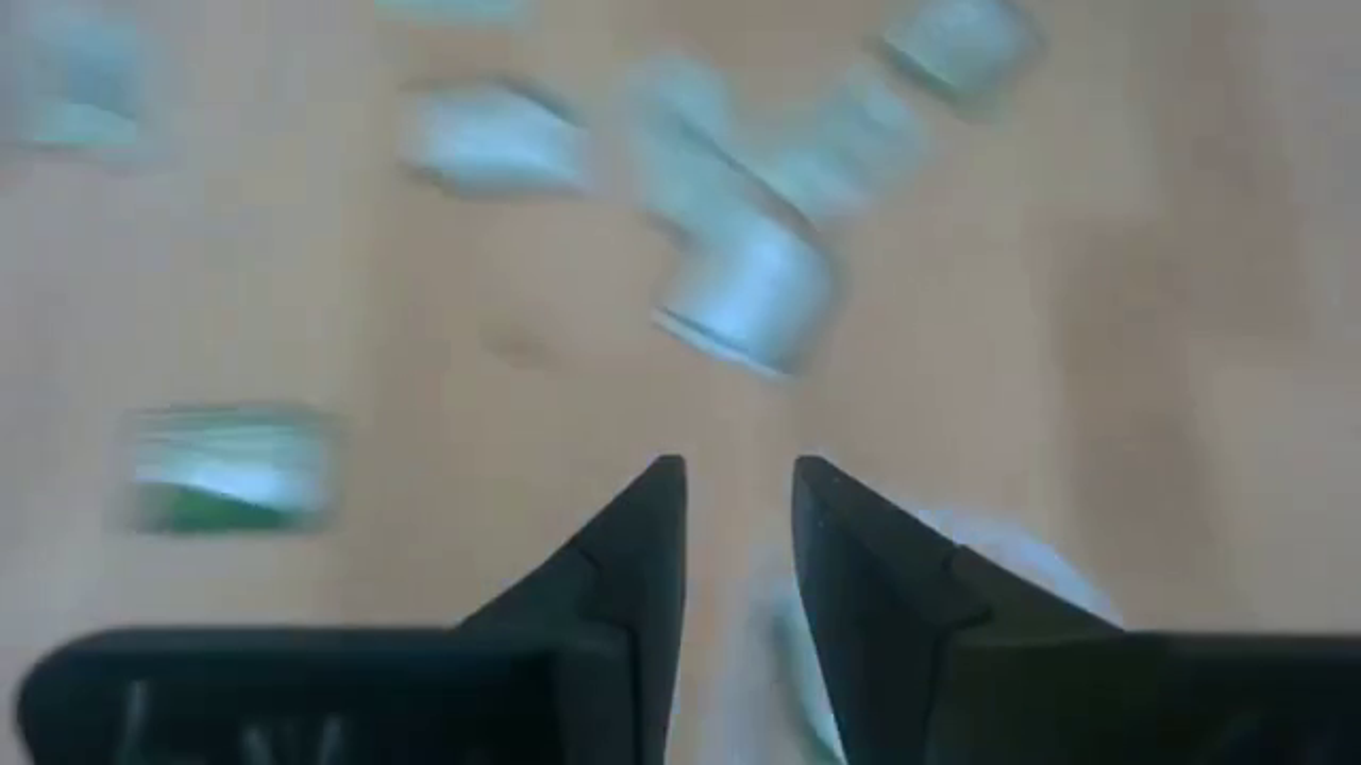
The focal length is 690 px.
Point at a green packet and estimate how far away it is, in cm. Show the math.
Pixel: (234, 464)
Edges: (135, 469), (332, 469)
Apparent span = 332 − 135 = 197 px
Physical span ≈ 6.7 cm
Depth = focal length × physical span ÷ apparent span = 690 × 6.7 ÷ 197 = 23.5 cm
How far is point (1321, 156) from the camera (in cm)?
25.0
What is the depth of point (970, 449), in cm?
22.5
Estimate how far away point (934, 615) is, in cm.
6.2
